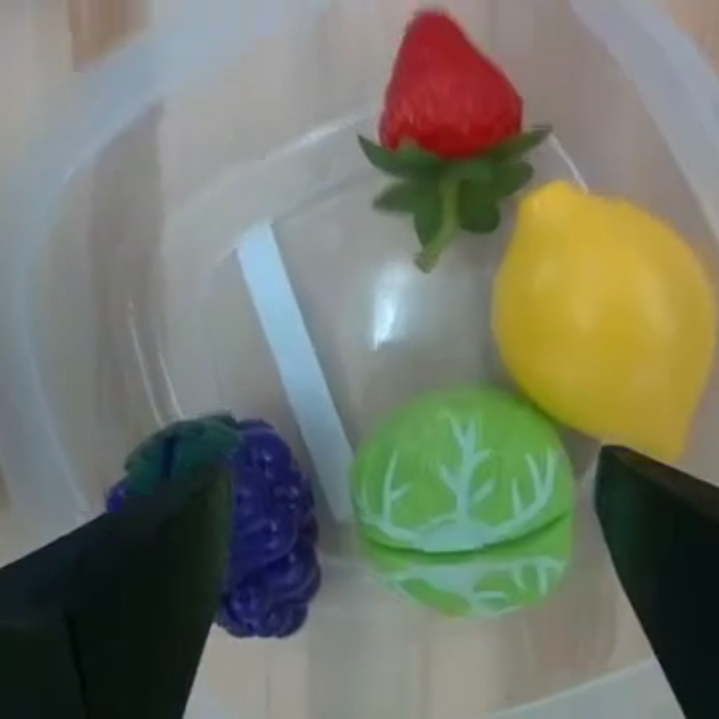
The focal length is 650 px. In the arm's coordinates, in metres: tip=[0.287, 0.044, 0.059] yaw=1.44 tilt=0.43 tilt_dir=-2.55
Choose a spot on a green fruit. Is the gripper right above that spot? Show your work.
Green fruit: pixel (462, 466)
Going straight down, the gripper lands at: (431, 459)
Gap right in the picture ≈ 0.006 m
Gap up in the picture ≈ -0.001 m
Picture right, in the arm's axes = (cos(yaw), sin(yaw)) = (cos(1.44), sin(1.44)) = (0.130, 0.991)
Picture up, in the arm's axes = (-sin(yaw), cos(yaw)) = (-0.991, 0.130)
Move = gap right · picture right + gap up · picture up = 0.006 · (0.130, 0.991) + (-0.001) · (-0.991, 0.130) = (0.002, 0.006) m
New position = tip + move = (0.287, 0.044) + (0.002, 0.006) = (0.289, 0.050) m
Length of the move = √(0.002² + 0.006²) = 0.006 m
Lined up (within 0.02 m)? 0.006 < 0.02, so yes
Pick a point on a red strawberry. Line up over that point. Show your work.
Red strawberry: pixel (454, 102)
Going straight down, the gripper lands at: (431, 459)
Gap right in the picture ≈ 0.004 m
Gap up in the picture ≈ 0.072 m
Picture right, in the arm's axes = (cos(yaw), sin(yaw)) = (cos(1.44), sin(1.44)) = (0.130, 0.991)
Picture up, in the arm's axes = (-sin(yaw), cos(yaw)) = (-0.991, 0.130)
Move = gap right · picture right + gap up · picture up = 0.004 · (0.130, 0.991) + 0.072 · (-0.991, 0.130) = (-0.071, 0.013) m
New position = tip + move = (0.287, 0.044) + (-0.071, 0.013) = (0.216, 0.057) m
Length of the move = √((-0.071)² + 0.013²) = 0.072 m
Lined up to begin with (within 0.02 m)? 0.072 ≥ 0.02, so no
